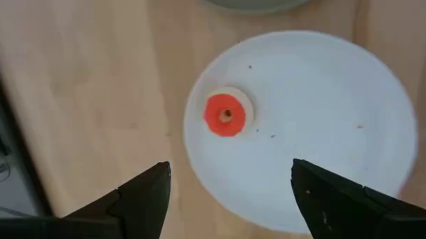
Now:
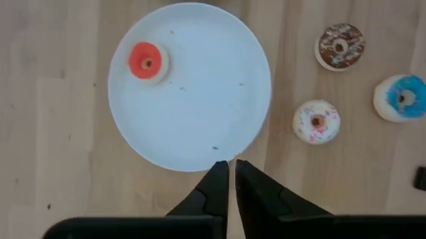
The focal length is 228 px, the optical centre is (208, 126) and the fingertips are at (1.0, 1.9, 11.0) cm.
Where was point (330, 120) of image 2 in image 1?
out of view
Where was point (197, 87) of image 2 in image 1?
[293, 134]
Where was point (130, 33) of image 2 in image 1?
[199, 81]
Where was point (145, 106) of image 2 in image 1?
[230, 162]
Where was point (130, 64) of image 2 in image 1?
[206, 119]
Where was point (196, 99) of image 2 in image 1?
[293, 148]
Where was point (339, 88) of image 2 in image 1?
out of view
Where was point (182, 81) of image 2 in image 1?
[272, 128]
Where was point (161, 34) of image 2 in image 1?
[237, 73]
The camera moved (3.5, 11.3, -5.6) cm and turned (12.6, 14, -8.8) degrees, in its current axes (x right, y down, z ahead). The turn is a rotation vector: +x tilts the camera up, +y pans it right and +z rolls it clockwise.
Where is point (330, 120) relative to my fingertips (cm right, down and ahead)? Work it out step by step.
Match in image 1: out of view, so can't triangulate
Estimated depth ≈ 25.3 cm
Right of the camera = (x - centre x) × depth / focal length = (330 - 208) × 25.3 / 228 = 13.5 cm
Down from the camera = (y - centre y) × depth / focal length = (120 - 126) × 25.3 / 228 = -0.7 cm
Offset = (right, down, depth) - fingertips = (13.5, -0.7, 25.3) - (1.0, 1.9, 11.0) = (12.5, -2.6, 14.3) cm
Between the fingers? no
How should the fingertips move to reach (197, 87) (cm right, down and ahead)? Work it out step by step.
Match in image 1: (293, 134)
Lens distortion: small
With the camera's turn undone = (293, 134) rotated by (-12.6, -14, 8.8) degrees = (230, 192)
Disparity in y = 192 - 87 = 105 px
Pixels from centre = 192 - 126 = 66 px
Depth = (focal length × move down - pixels from centre × move ahead) / disparity = (228 × 11.3 - 66 × (-5.6)) / 105 = (2576.4 - (-369.6)) / 105 = 2946 / 105 = 28.1 cm
Right of the camera = (x - centre x) × depth / focal length = (197 - 208) × 28.1 / 228 = -1.4 cm
Down from the camera = (y - centre y) × depth / focal length = (87 - 126) × 28.1 / 228 = -4.8 cm
Offset = (right, down, depth) - fingertips = (-1.4, -4.8, 28.1) - (1.0, 1.9, 11.0) = (-2.4, -6.7, 17.1) cm
Between the fingers? no
